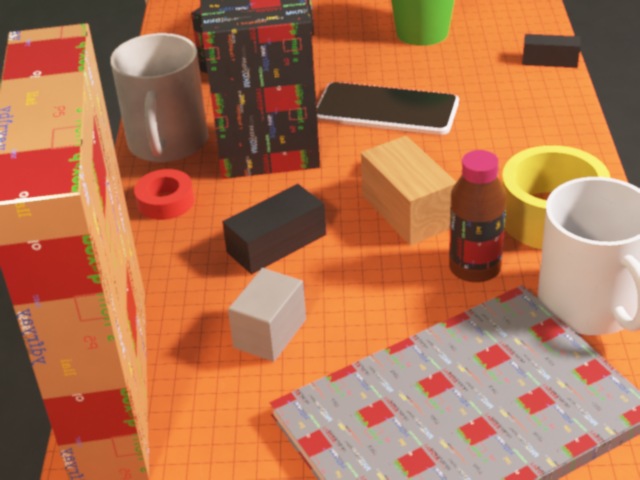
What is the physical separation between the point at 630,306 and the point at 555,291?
6.2 cm

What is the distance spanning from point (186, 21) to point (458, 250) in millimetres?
564

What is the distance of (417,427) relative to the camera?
0.85 metres

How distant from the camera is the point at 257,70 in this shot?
1.05 metres

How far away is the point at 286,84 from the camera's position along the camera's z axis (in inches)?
41.74

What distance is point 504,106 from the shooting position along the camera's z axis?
3.923 ft

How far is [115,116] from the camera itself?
264.6 centimetres

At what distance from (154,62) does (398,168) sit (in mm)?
305

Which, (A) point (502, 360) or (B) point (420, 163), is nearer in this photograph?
(A) point (502, 360)

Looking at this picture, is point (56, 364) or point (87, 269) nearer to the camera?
point (87, 269)

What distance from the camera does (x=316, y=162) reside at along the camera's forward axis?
44.20 inches

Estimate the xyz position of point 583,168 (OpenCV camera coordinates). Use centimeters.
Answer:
(24.5, -6.7, 104.3)

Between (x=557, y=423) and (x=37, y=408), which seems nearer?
(x=557, y=423)

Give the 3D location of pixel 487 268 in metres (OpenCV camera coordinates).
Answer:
(0.146, 0.025, 0.978)

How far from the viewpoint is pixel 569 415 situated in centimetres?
84.7

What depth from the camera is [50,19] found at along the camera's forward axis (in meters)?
3.03

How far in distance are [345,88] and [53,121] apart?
0.55 m
